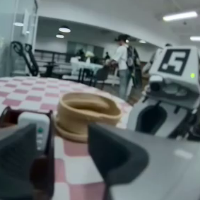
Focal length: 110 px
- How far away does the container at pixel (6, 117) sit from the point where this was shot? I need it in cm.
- Around 16 cm.
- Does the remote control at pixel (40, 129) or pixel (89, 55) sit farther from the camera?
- It's pixel (89, 55).
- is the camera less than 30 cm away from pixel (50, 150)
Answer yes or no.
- yes
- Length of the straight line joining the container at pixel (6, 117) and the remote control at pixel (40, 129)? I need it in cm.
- They're about 8 cm apart.
